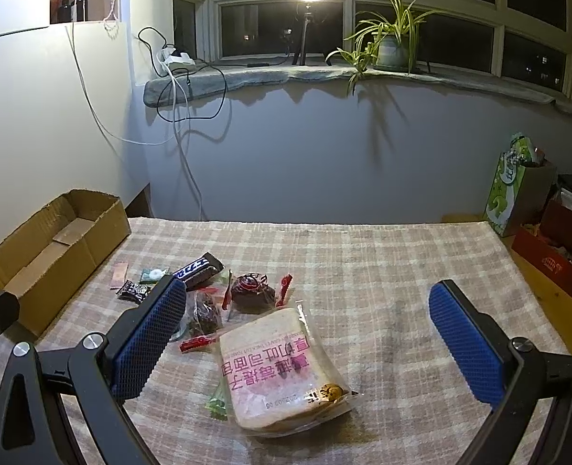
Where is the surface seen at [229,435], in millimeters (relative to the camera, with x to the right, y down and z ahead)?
(-51, 176, 206)

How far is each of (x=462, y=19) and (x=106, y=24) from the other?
164.8 centimetres

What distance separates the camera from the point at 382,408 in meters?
0.22

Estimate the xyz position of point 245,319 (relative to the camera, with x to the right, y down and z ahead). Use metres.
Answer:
(-0.046, 0.097, 0.318)

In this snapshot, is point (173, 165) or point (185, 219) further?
point (185, 219)

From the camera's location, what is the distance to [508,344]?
6.2cm

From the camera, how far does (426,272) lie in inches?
13.99

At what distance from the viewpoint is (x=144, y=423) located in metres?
0.21

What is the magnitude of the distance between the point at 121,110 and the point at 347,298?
2.497ft

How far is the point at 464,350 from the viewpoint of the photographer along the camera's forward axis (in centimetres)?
7.7

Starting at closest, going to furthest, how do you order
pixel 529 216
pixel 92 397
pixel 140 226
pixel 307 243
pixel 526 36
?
1. pixel 92 397
2. pixel 307 243
3. pixel 140 226
4. pixel 529 216
5. pixel 526 36

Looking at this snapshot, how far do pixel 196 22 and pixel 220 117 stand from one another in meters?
0.86

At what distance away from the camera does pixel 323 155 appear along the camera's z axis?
801 millimetres

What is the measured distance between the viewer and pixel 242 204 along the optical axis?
0.91 meters

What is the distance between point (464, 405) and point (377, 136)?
27.90 inches

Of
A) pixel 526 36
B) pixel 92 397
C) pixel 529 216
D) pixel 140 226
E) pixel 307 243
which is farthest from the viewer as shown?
pixel 526 36

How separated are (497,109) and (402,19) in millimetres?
396

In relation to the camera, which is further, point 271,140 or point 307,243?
point 271,140

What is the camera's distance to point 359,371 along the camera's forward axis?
25.1 centimetres

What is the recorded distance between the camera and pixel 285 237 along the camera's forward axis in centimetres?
43.4

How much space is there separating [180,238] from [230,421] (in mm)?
292

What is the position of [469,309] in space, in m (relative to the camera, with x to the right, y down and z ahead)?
(0.058, 0.027, 0.080)

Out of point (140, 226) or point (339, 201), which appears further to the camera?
point (339, 201)
